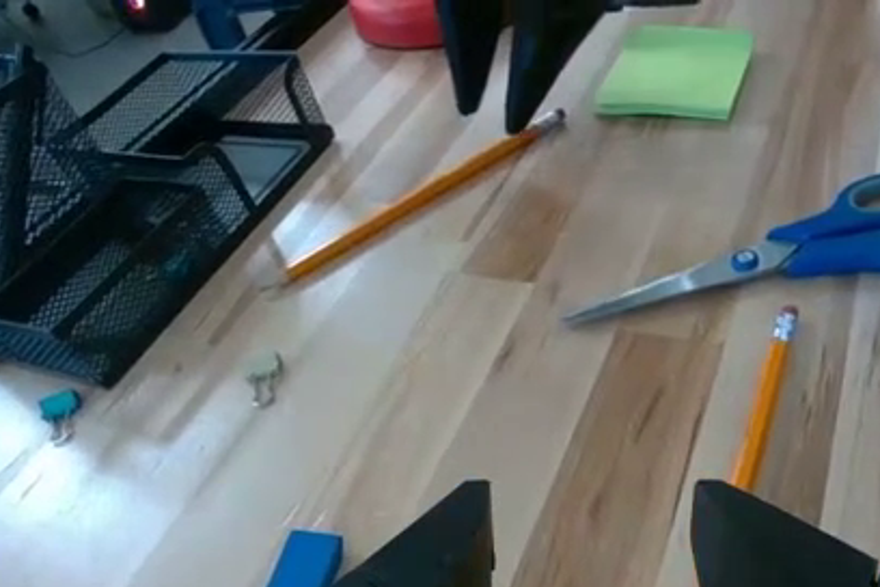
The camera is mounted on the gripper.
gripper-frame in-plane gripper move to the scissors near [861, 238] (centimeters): right: 11.9 and up: 1.9
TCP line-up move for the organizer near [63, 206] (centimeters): left: 24.3 and up: 2.7
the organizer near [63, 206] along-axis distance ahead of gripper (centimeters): 25.0
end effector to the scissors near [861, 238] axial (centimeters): 19.0
